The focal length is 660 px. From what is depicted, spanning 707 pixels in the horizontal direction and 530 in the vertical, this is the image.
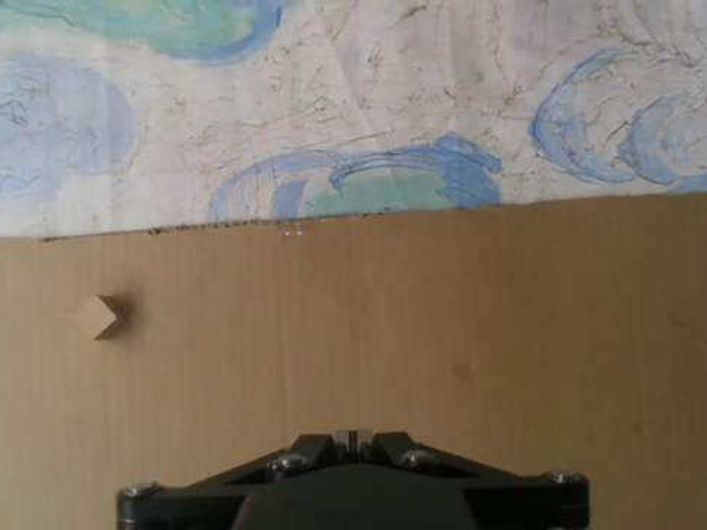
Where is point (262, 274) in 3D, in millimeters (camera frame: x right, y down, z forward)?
(-58, 6, 426)

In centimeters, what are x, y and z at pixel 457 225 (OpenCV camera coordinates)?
(6.7, -2.5, 42.5)

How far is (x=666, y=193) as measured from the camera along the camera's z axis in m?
0.42

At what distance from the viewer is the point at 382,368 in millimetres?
419

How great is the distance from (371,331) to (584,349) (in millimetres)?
133

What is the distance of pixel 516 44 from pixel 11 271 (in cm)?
35.8

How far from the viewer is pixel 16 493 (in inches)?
16.56

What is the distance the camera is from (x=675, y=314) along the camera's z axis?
0.41m

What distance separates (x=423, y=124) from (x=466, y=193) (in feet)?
0.17

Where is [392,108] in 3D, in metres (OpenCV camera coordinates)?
(0.026, -0.103, 0.435)

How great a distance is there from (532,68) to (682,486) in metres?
0.28

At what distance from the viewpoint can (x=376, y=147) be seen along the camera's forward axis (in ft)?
1.42

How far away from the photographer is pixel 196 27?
0.44m

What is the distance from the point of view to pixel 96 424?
0.42m

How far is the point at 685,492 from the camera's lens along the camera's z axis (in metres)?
0.41

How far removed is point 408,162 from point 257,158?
0.326 ft

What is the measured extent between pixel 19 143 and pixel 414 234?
0.866 ft

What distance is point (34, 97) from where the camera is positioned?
441 mm
